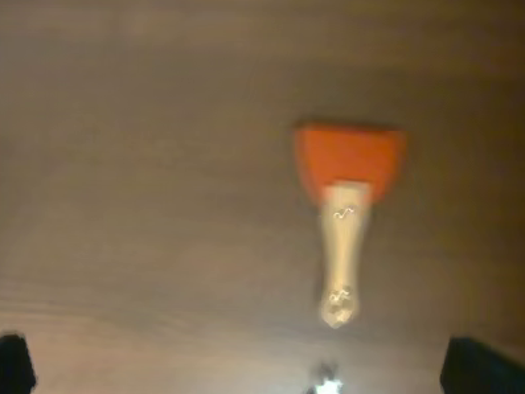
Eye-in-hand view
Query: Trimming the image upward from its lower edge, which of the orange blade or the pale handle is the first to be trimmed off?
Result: The pale handle
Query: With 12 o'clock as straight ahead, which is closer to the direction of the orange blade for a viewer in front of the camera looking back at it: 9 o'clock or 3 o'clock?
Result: 9 o'clock
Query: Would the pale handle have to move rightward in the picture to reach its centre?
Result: No
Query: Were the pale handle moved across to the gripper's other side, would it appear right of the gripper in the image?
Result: No
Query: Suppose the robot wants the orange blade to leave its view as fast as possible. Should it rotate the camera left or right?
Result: Left
